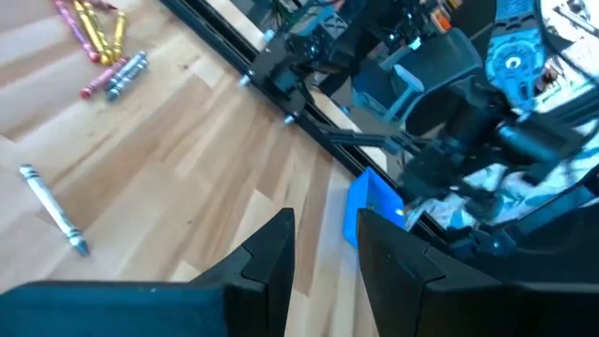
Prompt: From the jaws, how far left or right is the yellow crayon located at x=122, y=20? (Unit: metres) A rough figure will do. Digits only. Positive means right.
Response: -0.25

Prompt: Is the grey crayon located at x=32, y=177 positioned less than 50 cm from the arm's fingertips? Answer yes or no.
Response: Yes

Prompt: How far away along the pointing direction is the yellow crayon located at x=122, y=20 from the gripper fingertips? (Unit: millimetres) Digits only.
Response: 352

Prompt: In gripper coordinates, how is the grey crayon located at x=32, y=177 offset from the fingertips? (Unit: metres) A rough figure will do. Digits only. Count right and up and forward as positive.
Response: [-0.24, -0.04, 0.14]

